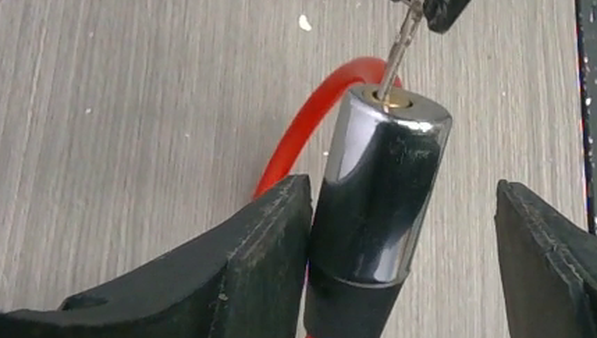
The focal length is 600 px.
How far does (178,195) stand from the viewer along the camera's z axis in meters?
0.348

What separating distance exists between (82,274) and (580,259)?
0.293m

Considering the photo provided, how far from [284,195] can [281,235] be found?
1.6cm

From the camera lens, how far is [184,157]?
35.1cm

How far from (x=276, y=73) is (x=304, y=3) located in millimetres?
50

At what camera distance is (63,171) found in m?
0.345

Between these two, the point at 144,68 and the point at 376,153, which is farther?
the point at 144,68

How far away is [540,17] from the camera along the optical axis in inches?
15.41

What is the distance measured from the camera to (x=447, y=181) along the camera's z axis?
1.192ft

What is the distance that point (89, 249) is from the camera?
339 mm

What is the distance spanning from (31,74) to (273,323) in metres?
0.287

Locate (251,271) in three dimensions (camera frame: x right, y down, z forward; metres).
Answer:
(-0.007, 0.016, 0.097)

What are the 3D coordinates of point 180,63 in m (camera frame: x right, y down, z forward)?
(-0.066, -0.062, 0.361)

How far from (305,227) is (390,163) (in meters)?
0.030

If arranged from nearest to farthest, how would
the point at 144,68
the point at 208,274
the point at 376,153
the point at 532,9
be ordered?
the point at 208,274 < the point at 376,153 < the point at 144,68 < the point at 532,9

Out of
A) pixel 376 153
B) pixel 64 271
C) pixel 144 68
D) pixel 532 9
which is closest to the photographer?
pixel 376 153

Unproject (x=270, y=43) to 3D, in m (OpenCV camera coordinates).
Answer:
(-0.016, -0.076, 0.368)

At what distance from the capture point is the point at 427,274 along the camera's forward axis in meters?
0.352

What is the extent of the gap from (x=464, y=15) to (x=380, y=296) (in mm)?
299

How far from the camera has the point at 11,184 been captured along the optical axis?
0.341 meters

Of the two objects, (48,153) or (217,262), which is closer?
(217,262)

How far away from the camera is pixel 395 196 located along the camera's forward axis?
0.123 m

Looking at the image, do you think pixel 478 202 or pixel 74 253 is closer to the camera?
pixel 74 253
